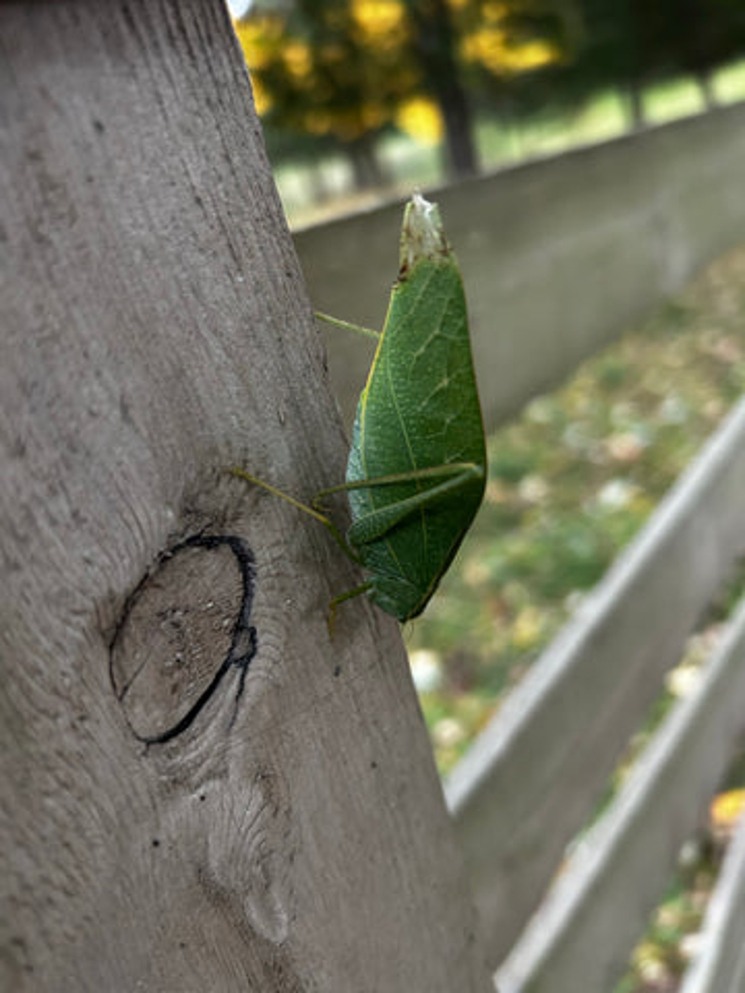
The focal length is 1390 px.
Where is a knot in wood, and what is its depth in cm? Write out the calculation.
Position in the image: (185, 636)
Opposite edges: (137, 737), (230, 536)
Size in pixels = √((230 − 137)² + (737 − 536)²) = 221 px
Actual size ≈ 2.6 cm
Distance from the camera = focal length × actual size / size in pixels = 1390 × 2.6 / 221 = 16.4 cm
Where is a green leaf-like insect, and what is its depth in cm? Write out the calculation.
Position in the image: (412, 431)
Opposite edges: (396, 617), (437, 212)
Size in pixels = √((437 − 396)² + (617 − 212)²) = 407 px
Actual size ≈ 5.4 cm
Distance from the camera = focal length × actual size / size in pixels = 1390 × 5.4 / 407 = 18.4 cm
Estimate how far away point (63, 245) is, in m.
0.148
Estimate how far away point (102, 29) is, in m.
0.148
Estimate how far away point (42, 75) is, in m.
0.145
